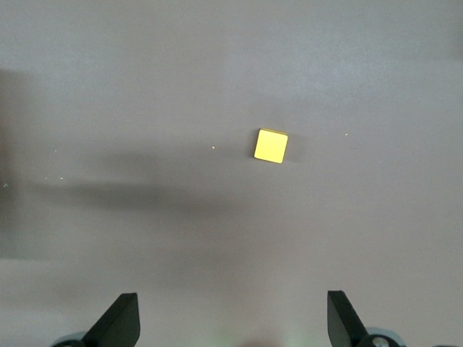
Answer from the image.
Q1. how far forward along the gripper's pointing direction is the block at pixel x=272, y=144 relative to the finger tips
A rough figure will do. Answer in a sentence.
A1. To be level with the block at pixel x=272, y=144, the gripper must still advance 0.40 meters.

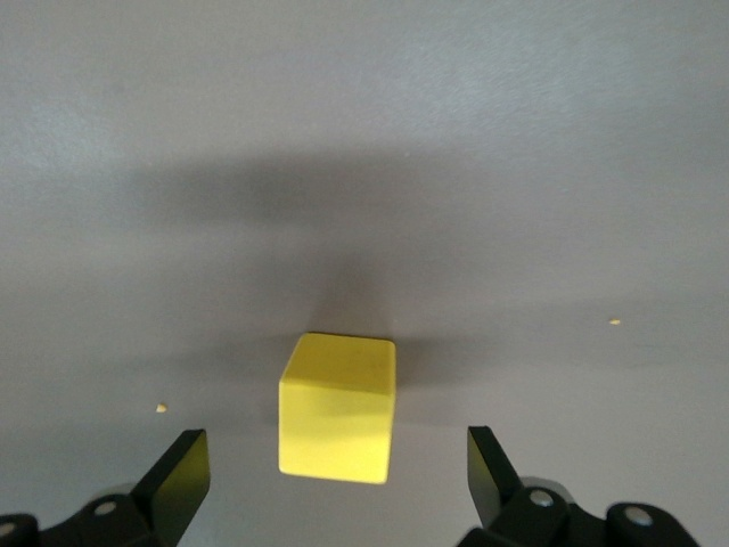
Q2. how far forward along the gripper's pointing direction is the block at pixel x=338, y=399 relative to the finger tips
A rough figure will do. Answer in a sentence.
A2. To be level with the block at pixel x=338, y=399, the gripper must still advance 0.03 meters.

